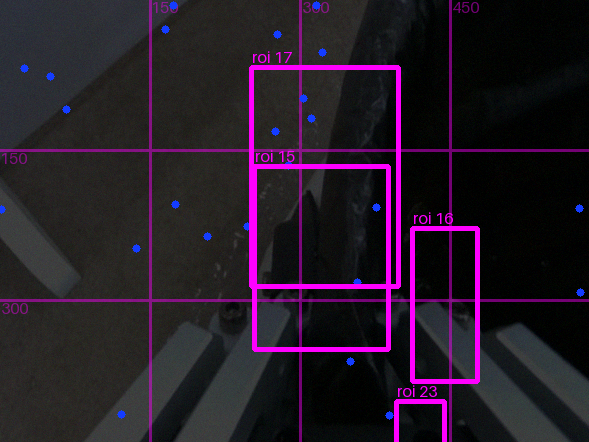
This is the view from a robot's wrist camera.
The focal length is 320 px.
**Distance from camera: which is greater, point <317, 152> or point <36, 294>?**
point <317, 152>

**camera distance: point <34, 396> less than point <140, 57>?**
yes

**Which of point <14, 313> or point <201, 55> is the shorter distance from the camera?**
point <14, 313>

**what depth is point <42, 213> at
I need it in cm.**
34.9 cm

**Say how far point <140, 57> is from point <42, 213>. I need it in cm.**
19.6 cm

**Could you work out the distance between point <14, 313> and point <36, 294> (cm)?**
2.2 cm

